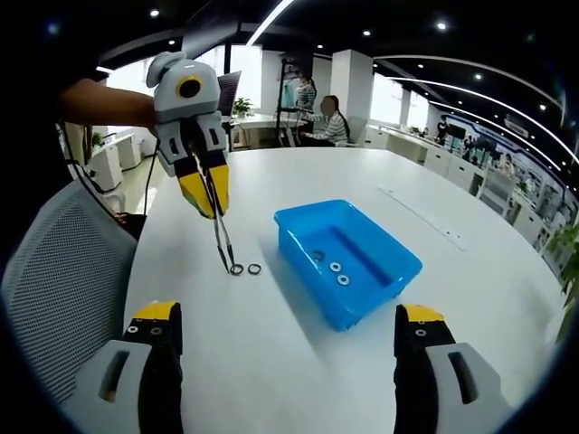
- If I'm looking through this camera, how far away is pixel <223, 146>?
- about 186 mm
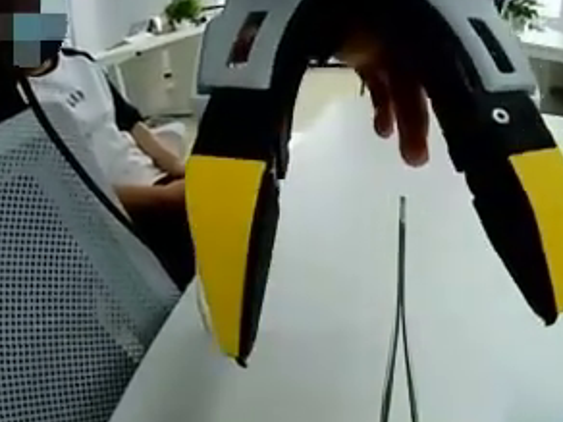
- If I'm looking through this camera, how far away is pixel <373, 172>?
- about 397 mm
